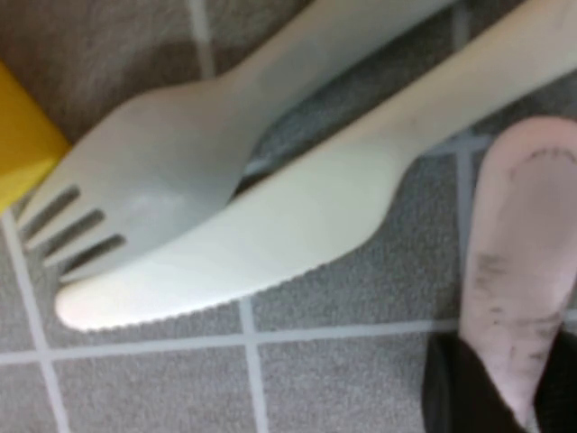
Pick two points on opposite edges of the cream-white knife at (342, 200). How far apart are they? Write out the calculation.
Physical size ≈ 2.0 cm
Edge pixels: (312, 151), (366, 238)
Size in the image = √((366 - 312)² + (238 - 151)²) = 102 px
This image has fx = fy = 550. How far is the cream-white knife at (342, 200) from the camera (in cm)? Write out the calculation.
Depth = focal length × physical size / size in the image = 550 × 2.0 / 102 = 10.8 cm
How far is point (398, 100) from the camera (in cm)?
9.7
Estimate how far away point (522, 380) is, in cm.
11.2
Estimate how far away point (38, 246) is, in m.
0.116
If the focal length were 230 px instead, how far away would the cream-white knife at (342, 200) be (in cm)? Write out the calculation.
Depth = focal length × physical size / size in the image = 230 × 2.0 / 102 = 4.5 cm
